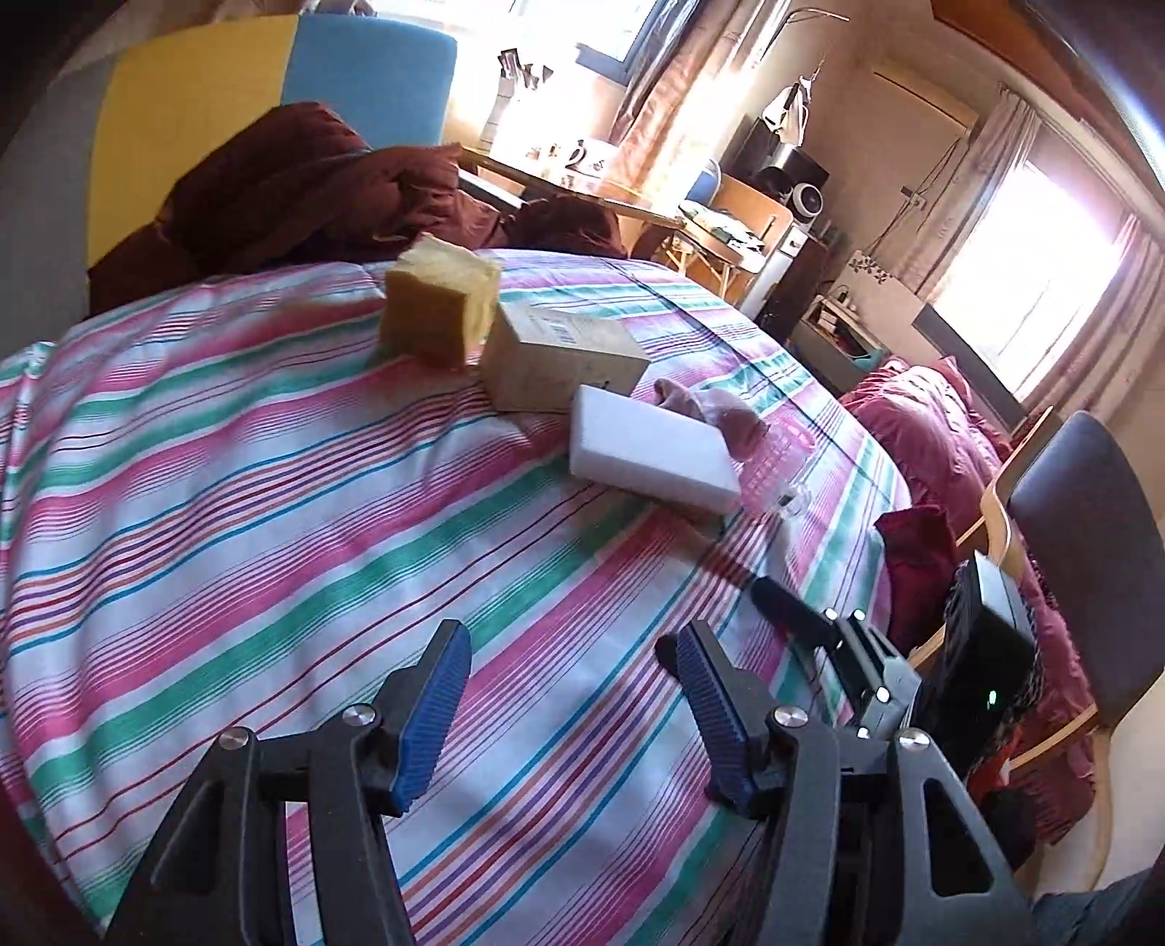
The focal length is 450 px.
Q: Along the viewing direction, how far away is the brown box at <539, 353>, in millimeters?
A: 244
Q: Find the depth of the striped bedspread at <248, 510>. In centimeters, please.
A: 16.3
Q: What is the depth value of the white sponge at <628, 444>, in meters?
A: 0.230
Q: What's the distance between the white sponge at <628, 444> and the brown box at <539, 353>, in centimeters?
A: 7.5
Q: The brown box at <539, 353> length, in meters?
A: 0.110
